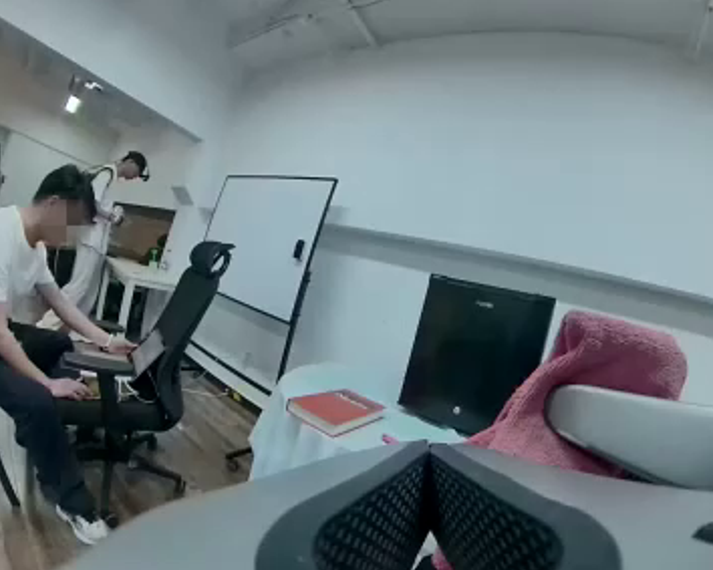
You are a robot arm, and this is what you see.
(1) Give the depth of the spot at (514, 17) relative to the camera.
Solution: 1.41 metres
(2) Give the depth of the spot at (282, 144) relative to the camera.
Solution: 2.39 metres
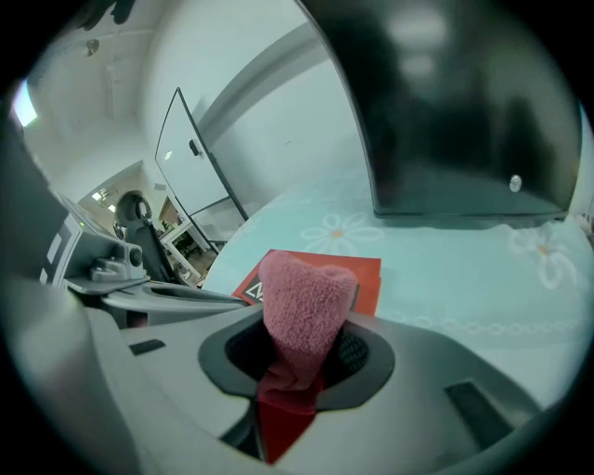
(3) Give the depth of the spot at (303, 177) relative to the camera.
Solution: 0.89 metres
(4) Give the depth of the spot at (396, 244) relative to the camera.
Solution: 0.18 metres
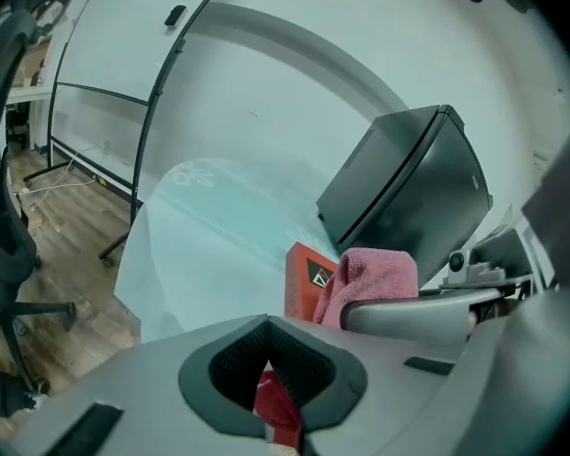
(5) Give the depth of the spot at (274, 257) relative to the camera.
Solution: 0.26 metres
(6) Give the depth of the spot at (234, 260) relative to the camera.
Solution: 0.20 metres
